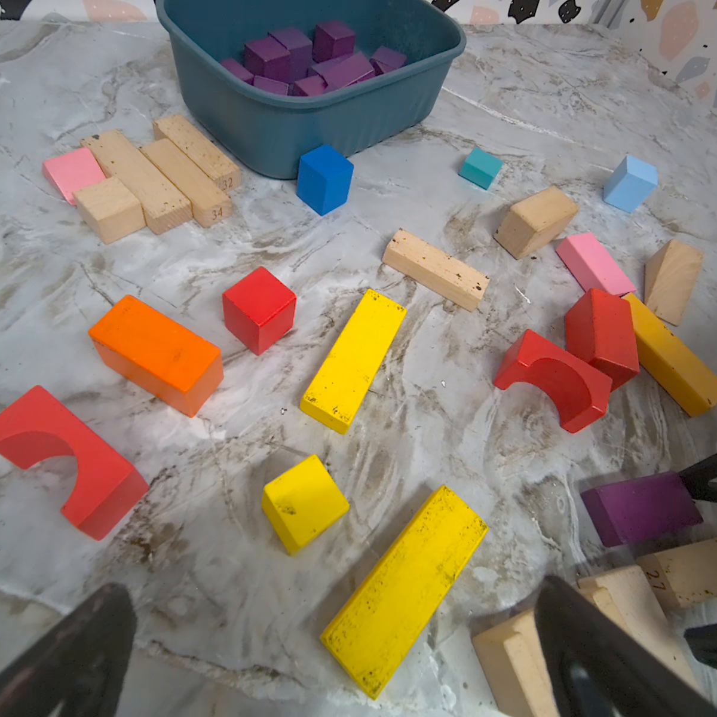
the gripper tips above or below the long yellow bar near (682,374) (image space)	below
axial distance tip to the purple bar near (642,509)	99 mm
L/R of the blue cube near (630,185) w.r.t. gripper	right
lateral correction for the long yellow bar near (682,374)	233 mm right
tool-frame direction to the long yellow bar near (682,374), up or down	down
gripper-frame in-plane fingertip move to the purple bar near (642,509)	166 mm right, 72 mm down
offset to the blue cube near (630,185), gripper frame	269 mm right, 63 mm up, 335 mm forward
